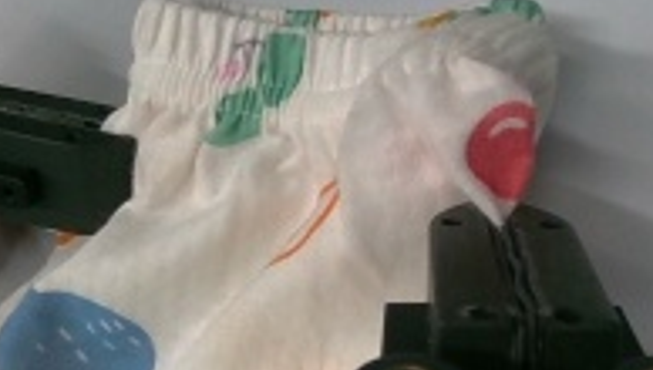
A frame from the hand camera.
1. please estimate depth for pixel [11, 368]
It's about 14.9 cm away.
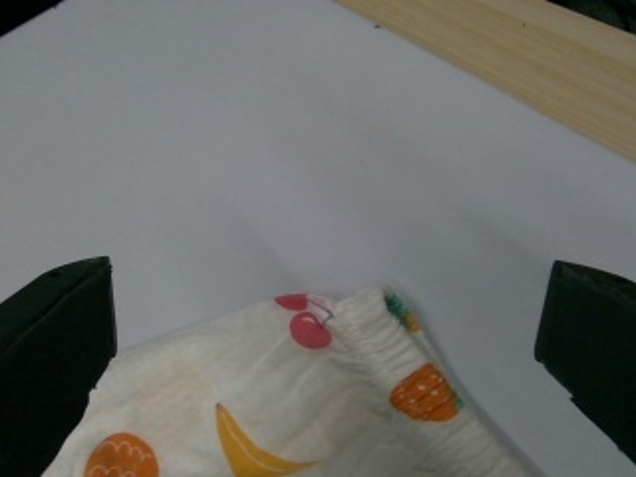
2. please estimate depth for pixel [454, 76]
It's about 21.5 cm away.
